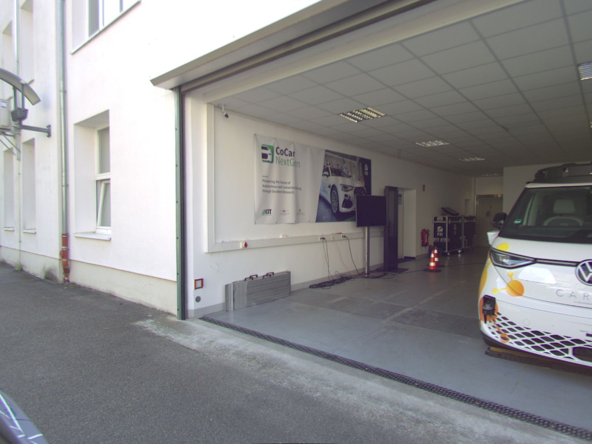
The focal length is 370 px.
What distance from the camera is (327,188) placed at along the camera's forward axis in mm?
7667

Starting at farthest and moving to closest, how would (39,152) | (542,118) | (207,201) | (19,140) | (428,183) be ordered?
(428,183)
(19,140)
(39,152)
(542,118)
(207,201)

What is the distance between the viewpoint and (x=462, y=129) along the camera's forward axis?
22.6 feet

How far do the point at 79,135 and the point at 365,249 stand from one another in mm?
6802

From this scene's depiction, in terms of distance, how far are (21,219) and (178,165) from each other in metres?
7.43

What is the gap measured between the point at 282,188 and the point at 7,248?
942 cm

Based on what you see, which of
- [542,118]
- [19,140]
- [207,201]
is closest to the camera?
[207,201]

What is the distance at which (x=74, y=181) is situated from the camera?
777cm

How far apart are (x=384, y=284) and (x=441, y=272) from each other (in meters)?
2.03

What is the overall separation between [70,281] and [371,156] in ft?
24.4

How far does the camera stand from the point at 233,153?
578 cm

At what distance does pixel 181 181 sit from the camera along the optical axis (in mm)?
5154

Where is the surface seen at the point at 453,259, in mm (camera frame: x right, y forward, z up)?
(5111, 11959, -1194)

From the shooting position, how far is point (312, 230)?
734 centimetres

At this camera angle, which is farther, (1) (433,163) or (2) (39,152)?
(1) (433,163)

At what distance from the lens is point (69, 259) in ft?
26.3

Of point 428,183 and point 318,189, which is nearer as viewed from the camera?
point 318,189

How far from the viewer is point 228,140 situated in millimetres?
5722

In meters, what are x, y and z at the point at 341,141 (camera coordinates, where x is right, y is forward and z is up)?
(0.99, 7.94, 1.69)

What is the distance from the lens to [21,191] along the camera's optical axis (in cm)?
988

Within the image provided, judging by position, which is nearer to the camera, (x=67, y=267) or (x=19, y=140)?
(x=67, y=267)

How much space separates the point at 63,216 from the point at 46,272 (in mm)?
1704

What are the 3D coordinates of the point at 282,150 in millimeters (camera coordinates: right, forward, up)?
(-231, 6643, 1244)
